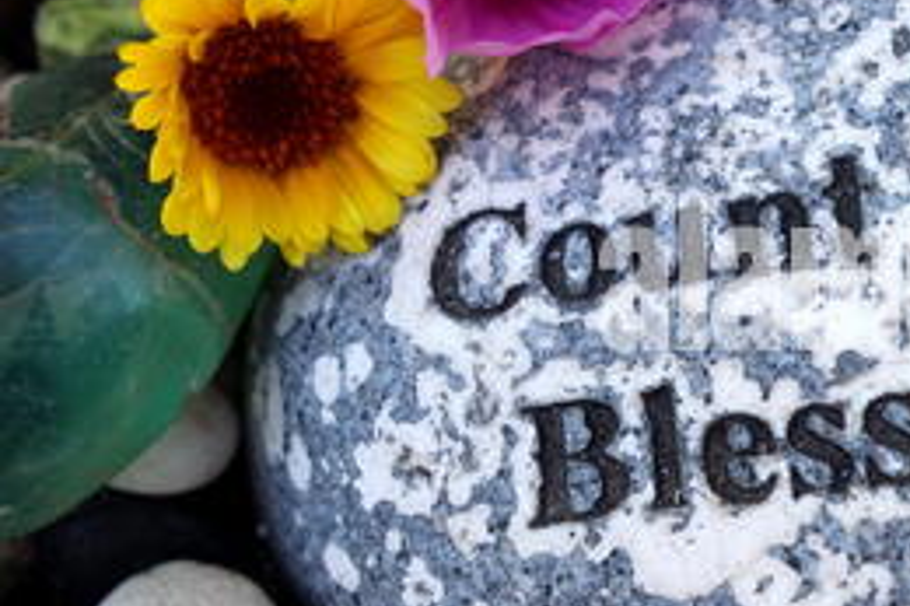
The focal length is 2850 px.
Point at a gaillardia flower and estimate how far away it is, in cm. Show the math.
Pixel: (285, 106)
Edge pixels: (117, 82), (446, 124)
Apparent size = √((446 − 117)² + (124 − 82)²) = 332 px
True size ≈ 4.5 cm
Depth = focal length × true size ÷ apparent size = 2850 × 4.5 ÷ 332 = 38.6 cm
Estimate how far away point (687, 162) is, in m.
0.392
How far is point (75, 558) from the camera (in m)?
0.434
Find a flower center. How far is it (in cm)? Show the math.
Pixel: (271, 96)
Edge pixels: (183, 85), (358, 110)
Apparent size = √((358 − 183)² + (110 − 85)²) = 177 px
True size ≈ 2.4 cm
Depth = focal length × true size ÷ apparent size = 2850 × 2.4 ÷ 177 = 38.6 cm
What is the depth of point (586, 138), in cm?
39.8
